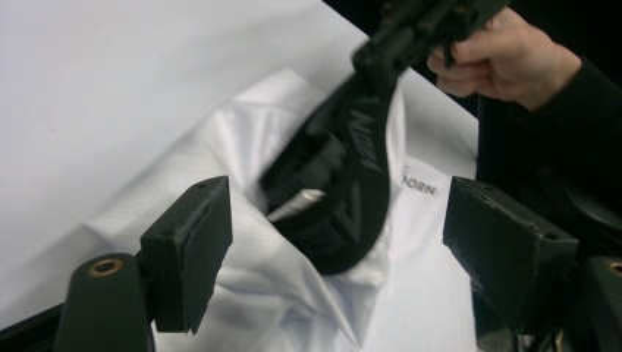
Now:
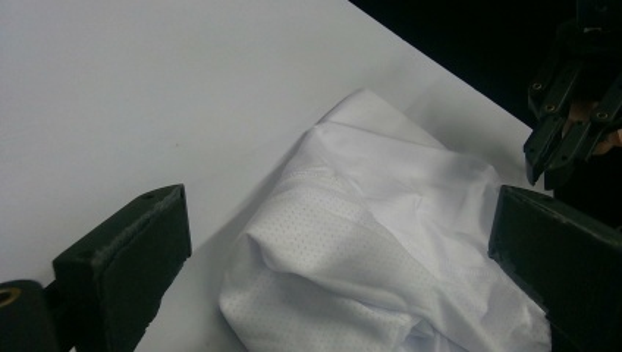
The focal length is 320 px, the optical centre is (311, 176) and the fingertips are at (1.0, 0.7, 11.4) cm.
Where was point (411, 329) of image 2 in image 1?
[287, 312]
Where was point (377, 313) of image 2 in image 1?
[244, 298]
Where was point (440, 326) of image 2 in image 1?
[309, 303]
